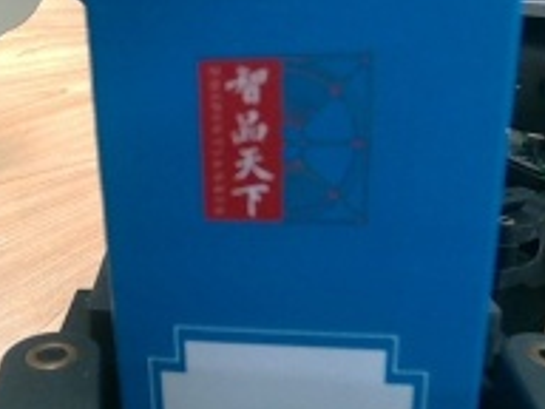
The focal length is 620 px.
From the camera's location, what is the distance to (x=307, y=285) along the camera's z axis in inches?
2.42

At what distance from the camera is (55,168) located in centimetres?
38.5

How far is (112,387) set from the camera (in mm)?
76

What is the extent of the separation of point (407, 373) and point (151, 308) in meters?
0.027

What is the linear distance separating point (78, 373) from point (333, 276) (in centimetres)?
3.2

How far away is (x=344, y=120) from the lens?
0.056 metres

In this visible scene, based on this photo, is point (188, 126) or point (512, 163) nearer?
point (188, 126)

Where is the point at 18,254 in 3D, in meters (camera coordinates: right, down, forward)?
(-0.137, 0.027, 0.316)

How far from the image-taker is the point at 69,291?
1.041ft

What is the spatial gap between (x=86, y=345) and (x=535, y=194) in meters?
0.176

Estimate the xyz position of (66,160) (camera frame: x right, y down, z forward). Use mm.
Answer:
(-138, -30, 399)

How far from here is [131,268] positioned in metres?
0.062

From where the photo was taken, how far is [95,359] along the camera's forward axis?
72 mm

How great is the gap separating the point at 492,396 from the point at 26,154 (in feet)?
1.178

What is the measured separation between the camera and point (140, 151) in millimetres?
58

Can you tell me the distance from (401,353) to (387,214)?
0.015 metres

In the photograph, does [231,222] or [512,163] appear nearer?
[231,222]

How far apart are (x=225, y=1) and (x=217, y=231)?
0.021 metres

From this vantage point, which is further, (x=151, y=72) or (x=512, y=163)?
(x=512, y=163)

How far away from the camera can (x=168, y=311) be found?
6.3 cm

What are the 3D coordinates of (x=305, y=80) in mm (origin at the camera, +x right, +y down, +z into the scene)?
(3, -11, 55)
